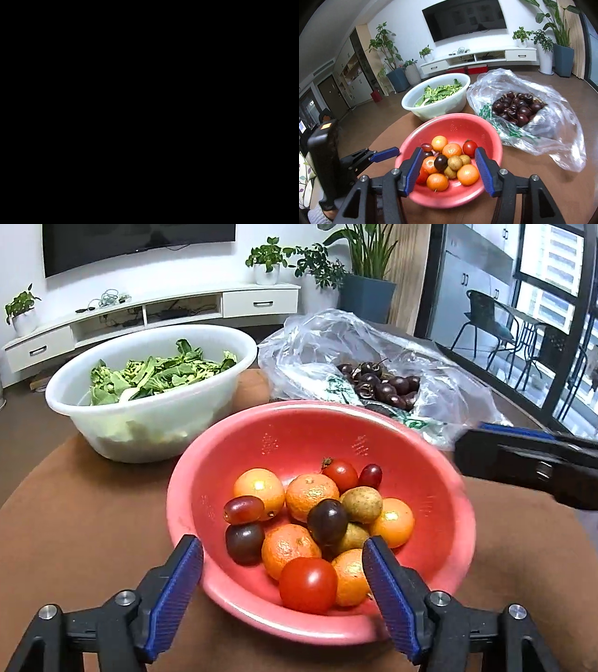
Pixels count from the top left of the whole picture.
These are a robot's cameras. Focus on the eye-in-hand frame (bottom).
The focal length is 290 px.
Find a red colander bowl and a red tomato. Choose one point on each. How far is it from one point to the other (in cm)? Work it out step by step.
Red colander bowl: at (244, 443), depth ≈ 22.6 cm
Red tomato: at (308, 584), depth ≈ 13.6 cm
Gap across the image ≈ 8.9 cm
Depth gap = 22.6 - 13.6 = 9.0 cm
Total distance = sqrt(gap across the image^2 + depth gap^2) = sqrt(8.9^2 + 9.0^2) = 12.7 cm
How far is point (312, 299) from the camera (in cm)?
187.2
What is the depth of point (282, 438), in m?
0.24
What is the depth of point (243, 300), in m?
1.63
